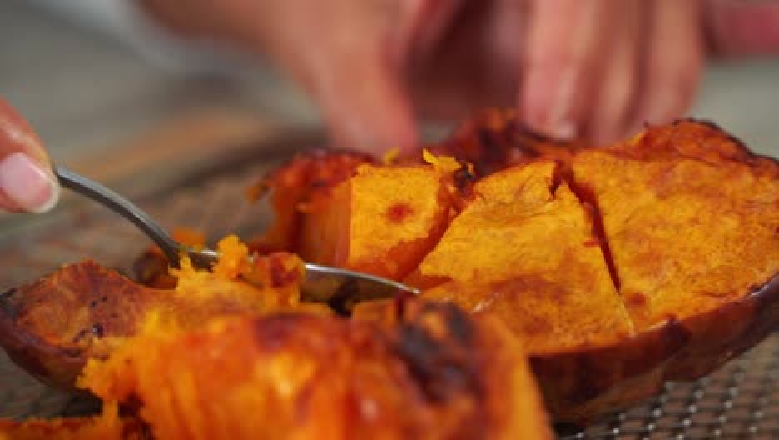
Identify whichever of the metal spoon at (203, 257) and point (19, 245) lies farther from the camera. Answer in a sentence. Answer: Of the metal spoon at (203, 257) and point (19, 245), the more distant from the viewpoint is point (19, 245).
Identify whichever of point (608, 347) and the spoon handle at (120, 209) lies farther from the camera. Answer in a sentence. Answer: Of point (608, 347) and the spoon handle at (120, 209), the more distant from the viewpoint is the spoon handle at (120, 209).
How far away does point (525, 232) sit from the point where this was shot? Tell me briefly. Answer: Measured from the camera, point (525, 232) is 16.3 inches away.
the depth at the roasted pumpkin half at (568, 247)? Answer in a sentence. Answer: The distance between the lens and the roasted pumpkin half at (568, 247) is 16.2 inches.
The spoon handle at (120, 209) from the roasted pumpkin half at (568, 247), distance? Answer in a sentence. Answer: The straight-line distance between the spoon handle at (120, 209) and the roasted pumpkin half at (568, 247) is 5.4 inches.
